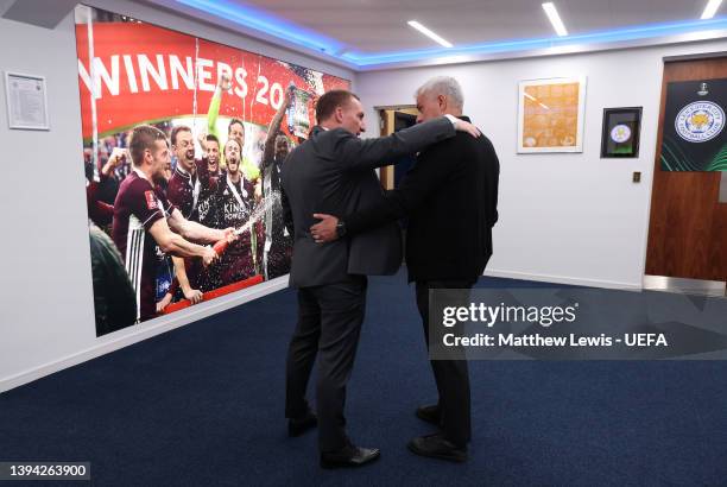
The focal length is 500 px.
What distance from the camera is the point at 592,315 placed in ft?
14.0

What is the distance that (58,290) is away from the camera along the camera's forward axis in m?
3.08

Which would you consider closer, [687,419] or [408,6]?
[687,419]

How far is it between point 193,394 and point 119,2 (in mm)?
2568

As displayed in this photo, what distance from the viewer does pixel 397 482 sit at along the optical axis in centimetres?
202

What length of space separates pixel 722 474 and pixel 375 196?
1842 millimetres

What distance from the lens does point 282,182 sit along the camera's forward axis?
2145 millimetres

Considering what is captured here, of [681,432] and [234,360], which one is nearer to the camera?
[681,432]

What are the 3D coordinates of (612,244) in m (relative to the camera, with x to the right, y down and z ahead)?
(2.54, 0.01, 5.11)

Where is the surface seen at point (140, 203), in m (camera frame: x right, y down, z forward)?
(-1.57, -0.28, 3.52)

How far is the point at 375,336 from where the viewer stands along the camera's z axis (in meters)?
3.72

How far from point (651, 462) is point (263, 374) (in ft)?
6.80

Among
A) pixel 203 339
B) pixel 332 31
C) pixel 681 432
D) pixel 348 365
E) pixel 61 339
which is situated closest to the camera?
pixel 348 365

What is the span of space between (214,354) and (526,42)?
4.27 meters

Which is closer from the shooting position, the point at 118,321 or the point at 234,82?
the point at 118,321

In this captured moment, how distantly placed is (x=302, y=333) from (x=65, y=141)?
6.67ft

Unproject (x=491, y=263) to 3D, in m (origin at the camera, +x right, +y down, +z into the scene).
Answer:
(1.47, 0.23, 5.76)

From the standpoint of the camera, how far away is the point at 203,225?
13.5 feet

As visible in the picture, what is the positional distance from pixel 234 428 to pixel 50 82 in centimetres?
226

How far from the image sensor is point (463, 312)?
206cm

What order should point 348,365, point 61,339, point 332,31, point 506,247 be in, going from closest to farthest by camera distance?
point 348,365, point 61,339, point 332,31, point 506,247

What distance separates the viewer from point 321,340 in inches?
79.7

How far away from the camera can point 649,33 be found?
184 inches
